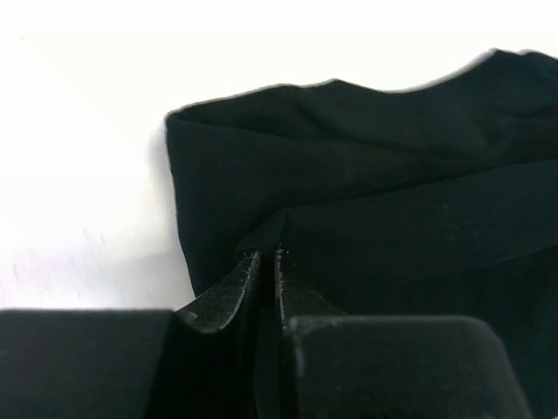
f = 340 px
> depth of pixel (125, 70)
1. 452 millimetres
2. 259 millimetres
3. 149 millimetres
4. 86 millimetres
3
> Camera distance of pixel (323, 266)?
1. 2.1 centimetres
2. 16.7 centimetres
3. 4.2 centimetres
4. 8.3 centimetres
2
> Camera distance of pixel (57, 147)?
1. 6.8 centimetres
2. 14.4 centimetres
2
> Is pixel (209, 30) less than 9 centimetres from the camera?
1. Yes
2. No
2
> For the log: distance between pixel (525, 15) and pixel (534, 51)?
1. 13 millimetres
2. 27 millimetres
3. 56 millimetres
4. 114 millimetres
2
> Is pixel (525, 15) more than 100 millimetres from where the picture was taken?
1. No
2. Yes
2
